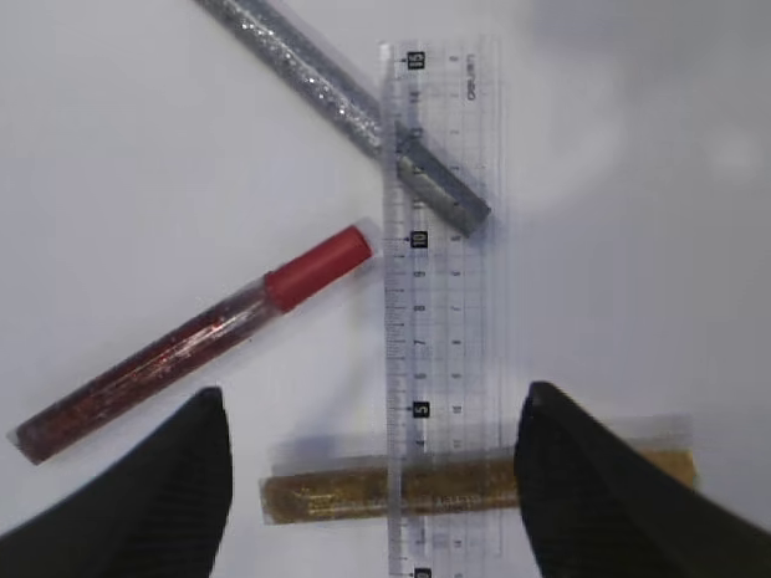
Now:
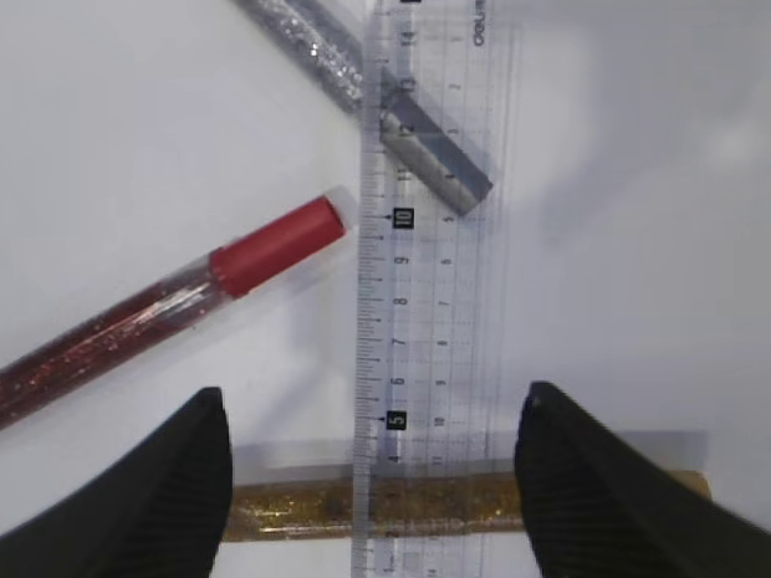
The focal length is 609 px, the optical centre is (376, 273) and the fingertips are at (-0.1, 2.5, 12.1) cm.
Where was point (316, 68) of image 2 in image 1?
[344, 124]
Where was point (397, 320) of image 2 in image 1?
[417, 324]
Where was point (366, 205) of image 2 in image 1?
[388, 230]
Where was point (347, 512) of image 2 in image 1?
[383, 492]
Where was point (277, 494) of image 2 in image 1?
[323, 479]
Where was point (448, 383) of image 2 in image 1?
[463, 376]
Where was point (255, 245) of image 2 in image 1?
[299, 267]
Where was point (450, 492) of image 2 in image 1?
[470, 472]
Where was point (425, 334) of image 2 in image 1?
[441, 335]
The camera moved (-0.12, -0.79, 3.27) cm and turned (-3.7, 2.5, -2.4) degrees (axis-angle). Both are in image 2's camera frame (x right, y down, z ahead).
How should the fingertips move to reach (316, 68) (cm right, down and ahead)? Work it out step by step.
In image 1: (344, 124)
Lens distortion: small
With the camera's turn undone = (344, 124) rotated by (3.7, -2.5, 2.4) degrees = (324, 79)
Parallax in y = 79 - 68 = 11 px
Pixels from centre = 79 - 273 = -194 px
Depth = (focal length * move down - pixels from centre * move ahead) / parallax = (609 * (-0.79) - (-194) * 3.27) / 11 = (-481.11 - (-634.38)) / 11 = 153.27 / 11 = 13.9 cm
Right of the camera = (x - centre x) * depth / focal length = (316 - 376) * 13.9 / 609 = -1.4 cm
Down from the camera = (y - centre y) * depth / focal length = (68 - 273) * 13.9 / 609 = -4.7 cm
From the fingertips = (right, down, depth) - fingertips = (-1.4, -4.7, 13.9) - (-0.1, 2.5, 12.1) = (-1.3, -7.2, 1.8) cm
Would closing now pinch that exact spot? no
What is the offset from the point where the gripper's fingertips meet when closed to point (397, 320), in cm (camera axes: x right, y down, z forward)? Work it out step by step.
In image 1: (417, 324)
Lens distortion: small
With the camera's turn undone = (417, 324) rotated by (3.7, -2.5, 2.4) degrees = (389, 286)
Parallax in y = 286 - 320 = -34 px
Pixels from centre = 286 - 273 = 13 px
Depth = (focal length * move down - pixels from centre * move ahead) / parallax = (609 * (-0.79) - 13 * 3.27) / (-34) = (-481.11 - 42.51) / (-34) = -523.62 / (-34) = 15.4 cm
Right of the camera = (x - centre x) * depth / focal length = (397 - 376) * 15.4 / 609 = 0.5 cm
Down from the camera = (y - centre y) * depth / focal length = (320 - 273) * 15.4 / 609 = 1.2 cm
From the fingertips = (right, down, depth) - fingertips = (0.5, 1.2, 15.4) - (-0.1, 2.5, 12.1) = (0.6, -1.3, 3.3) cm
Would closing now pinch that exact spot? no
